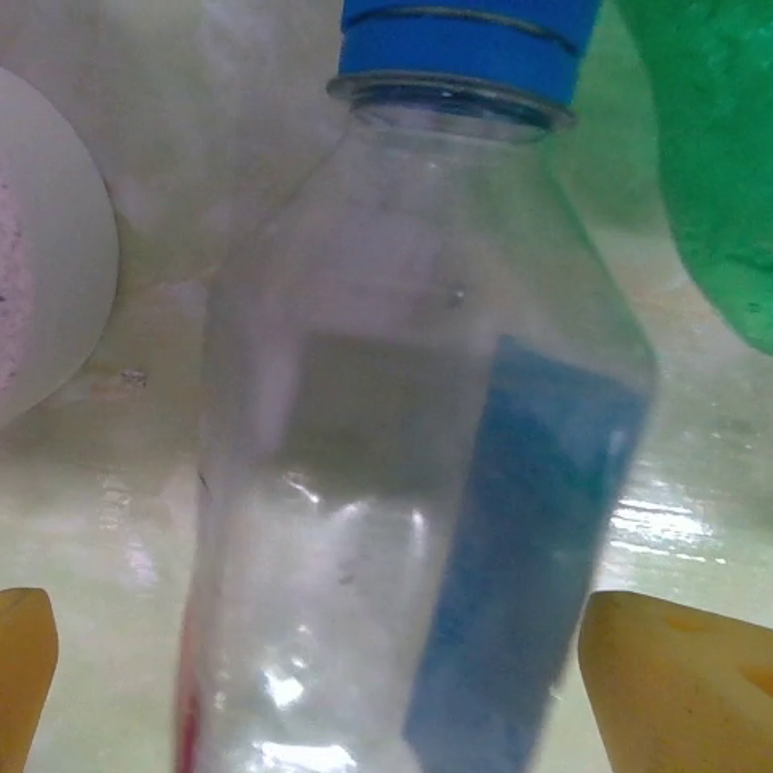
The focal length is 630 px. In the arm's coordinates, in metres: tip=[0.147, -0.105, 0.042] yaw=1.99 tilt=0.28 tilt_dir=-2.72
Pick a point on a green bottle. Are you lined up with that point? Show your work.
Green bottle: at (736, 65)
Where the gripper would land: (316, 580)
Gap right in the picture ≈ 0.065 m
Gap up in the picture ≈ 0.077 m
Picture right, in the arm's axes = (cos(yaw), sin(yaw)) = (cos(1.99), sin(1.99)) = (-0.407, 0.913)
Picture up, in the arm's axes = (-sin(yaw), cos(yaw)) = (-0.913, -0.407)
Move = gap right * picture right + gap up * picture up = 0.065 * (-0.407, 0.913) + 0.077 * (-0.913, -0.407) = (-0.097, 0.028) m
Goal = tip + move = (0.147, -0.105) + (-0.097, 0.028) = (0.050, -0.077) m
Distance to move = sqrt((-0.097)^2 + 0.028^2) = 0.101 m
Lined up (within 0.02 m)? 0.101 >= 0.02, so no
